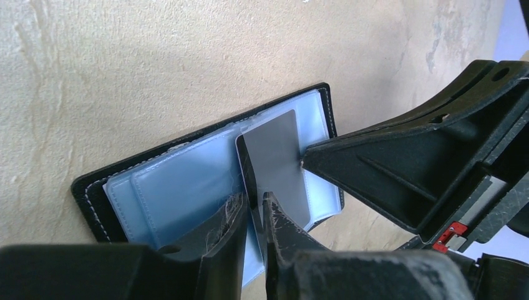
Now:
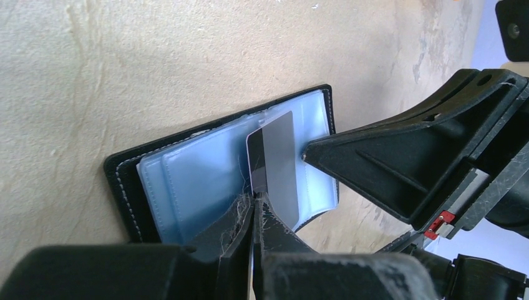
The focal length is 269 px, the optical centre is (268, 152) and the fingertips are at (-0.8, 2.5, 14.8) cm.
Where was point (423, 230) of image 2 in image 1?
[431, 243]
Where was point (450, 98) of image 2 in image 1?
[462, 95]
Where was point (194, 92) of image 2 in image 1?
[171, 103]
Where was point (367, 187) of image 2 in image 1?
[371, 194]
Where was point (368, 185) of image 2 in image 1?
[371, 191]
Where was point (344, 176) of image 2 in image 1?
[345, 183]
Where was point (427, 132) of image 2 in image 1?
[435, 135]
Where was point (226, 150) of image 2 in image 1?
[209, 159]
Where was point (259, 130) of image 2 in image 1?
[240, 137]
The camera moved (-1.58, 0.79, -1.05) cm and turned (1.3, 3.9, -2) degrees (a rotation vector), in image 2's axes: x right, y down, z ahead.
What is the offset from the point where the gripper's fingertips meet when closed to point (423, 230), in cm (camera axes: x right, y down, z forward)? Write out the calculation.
Match in image 1: (431, 243)
Lens distortion: small
Without the rotation = (431, 243) rotated by (-1.3, -3.9, 2) degrees = (405, 251)
Disparity in y = 251 - 230 = 21 px
Pixels from centre = 251 - 152 = 99 px
Depth = (focal length × move down - pixels from centre × move ahead) / disparity = (269 × 0.79 - 99 × (-1.05)) / 21 = (212.51 - (-103.95)) / 21 = 316.46 / 21 = 15.1 cm
Right of the camera = (x - centre x) × depth / focal length = (423 - 268) × 15.1 / 269 = 8.7 cm
Down from the camera = (y - centre y) × depth / focal length = (230 - 152) × 15.1 / 269 = 4.4 cm
Offset = (right, down, depth) - fingertips = (8.7, 4.4, 15.1) - (-0.8, 2.5, 14.8) = (9.5, 1.9, 0.3) cm
Would the fingertips close on that exact spot? no
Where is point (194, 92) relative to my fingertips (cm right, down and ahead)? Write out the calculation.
Match in image 1: (171, 103)
Lens distortion: small
Without the rotation = (171, 103) rotated by (-1.3, -3.9, 2) degrees = (152, 104)
Disparity in x = 152 - 194 = -42 px
Pixels from centre = 152 - 268 = -116 px
Depth = (focal length × move right - pixels from centre × move ahead) / disparity = (269 × (-1.58) - (-116) × (-1.05)) / (-42) = (-425.02 - 121.8) / (-42) = -546.82 / (-42) = 13.0 cm
Right of the camera = (x - centre x) × depth / focal length = (194 - 268) × 13.0 / 269 = -3.6 cm
Down from the camera = (y - centre y) × depth / focal length = (92 - 152) × 13.0 / 269 = -2.9 cm
Offset = (right, down, depth) - fingertips = (-3.6, -2.9, 13.0) - (-0.8, 2.5, 14.8) = (-2.8, -5.4, -1.8) cm
Would the fingertips close on that exact spot? no
